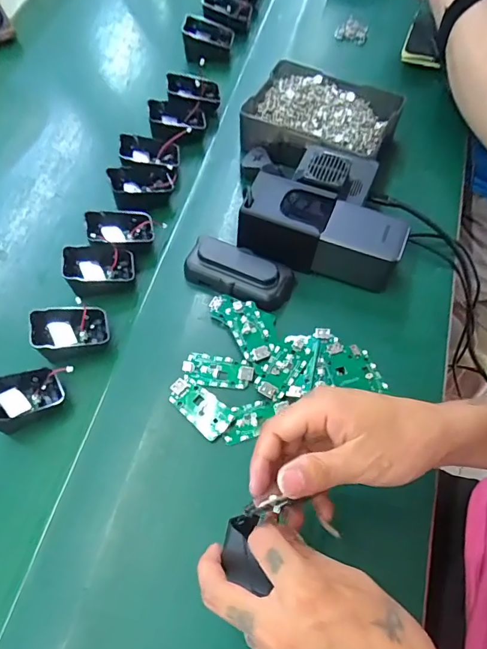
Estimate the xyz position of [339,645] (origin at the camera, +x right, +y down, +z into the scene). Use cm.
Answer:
(4.7, 15.9, 19.0)

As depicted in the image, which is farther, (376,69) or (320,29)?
(320,29)

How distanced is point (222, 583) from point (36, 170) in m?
0.549

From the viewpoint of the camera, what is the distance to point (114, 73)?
42.68 inches

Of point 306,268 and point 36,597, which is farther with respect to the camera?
point 306,268

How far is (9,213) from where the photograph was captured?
0.544 metres

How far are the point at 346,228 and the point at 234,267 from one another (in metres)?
0.110

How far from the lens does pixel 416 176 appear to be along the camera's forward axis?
56.8 cm

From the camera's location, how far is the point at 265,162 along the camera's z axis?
536 millimetres

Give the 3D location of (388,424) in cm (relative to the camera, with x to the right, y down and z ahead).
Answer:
(8.9, 6.6, 26.6)

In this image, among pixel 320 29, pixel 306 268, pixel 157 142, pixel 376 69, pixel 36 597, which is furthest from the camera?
pixel 320 29

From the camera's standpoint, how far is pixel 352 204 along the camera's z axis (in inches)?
17.93

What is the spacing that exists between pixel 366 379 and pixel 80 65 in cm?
101.9

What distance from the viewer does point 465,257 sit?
504 mm

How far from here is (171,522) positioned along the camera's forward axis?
331 millimetres

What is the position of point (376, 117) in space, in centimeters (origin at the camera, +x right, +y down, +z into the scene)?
(15.6, -23.2, 58.5)

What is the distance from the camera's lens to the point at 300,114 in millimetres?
572

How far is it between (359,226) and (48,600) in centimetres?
41.5

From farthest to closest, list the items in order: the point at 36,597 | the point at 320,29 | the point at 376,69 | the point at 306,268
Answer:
the point at 320,29
the point at 376,69
the point at 306,268
the point at 36,597

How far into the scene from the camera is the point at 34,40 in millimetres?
1007

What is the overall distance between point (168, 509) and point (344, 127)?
0.454 meters

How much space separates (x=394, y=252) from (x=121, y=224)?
0.282m

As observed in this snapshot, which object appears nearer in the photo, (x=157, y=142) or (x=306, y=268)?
(x=306, y=268)
